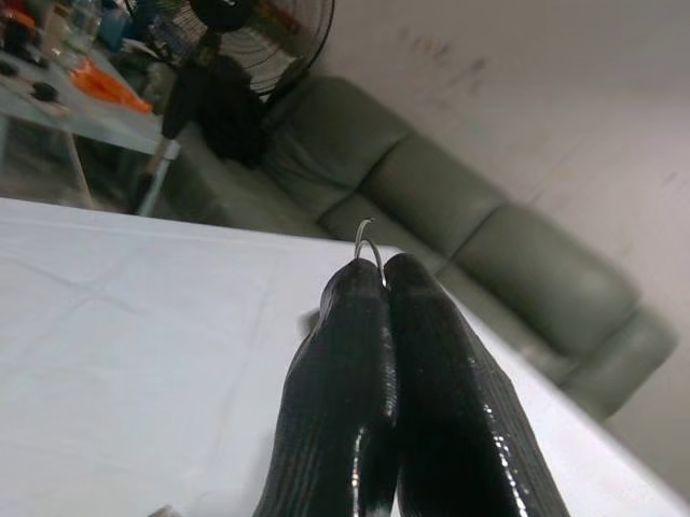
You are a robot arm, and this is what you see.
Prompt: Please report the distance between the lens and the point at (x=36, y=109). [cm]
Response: 106.0

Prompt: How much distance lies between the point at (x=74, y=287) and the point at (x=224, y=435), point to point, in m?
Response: 0.134

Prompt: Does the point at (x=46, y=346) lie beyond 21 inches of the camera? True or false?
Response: False

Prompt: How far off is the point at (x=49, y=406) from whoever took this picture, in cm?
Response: 21.0

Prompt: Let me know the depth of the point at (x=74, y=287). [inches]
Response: 11.0

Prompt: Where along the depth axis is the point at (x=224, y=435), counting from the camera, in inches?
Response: 10.1

